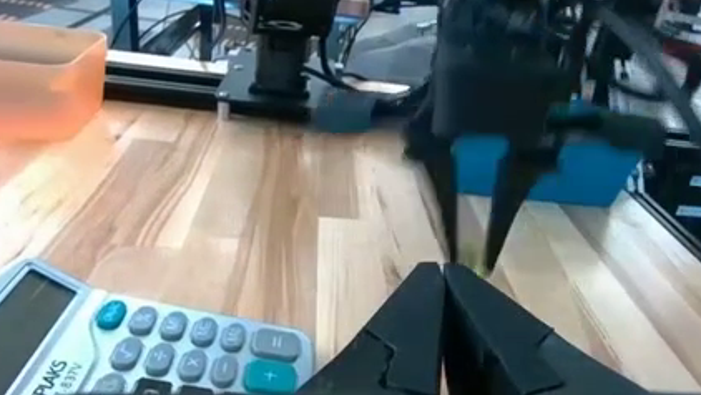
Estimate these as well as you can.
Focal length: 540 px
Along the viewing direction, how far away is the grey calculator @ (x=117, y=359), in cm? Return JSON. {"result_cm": 24.1}
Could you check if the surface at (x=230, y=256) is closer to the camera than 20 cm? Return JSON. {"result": false}
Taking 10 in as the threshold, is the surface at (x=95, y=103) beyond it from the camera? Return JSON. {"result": true}
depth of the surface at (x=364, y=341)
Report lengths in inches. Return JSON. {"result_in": 2.8}
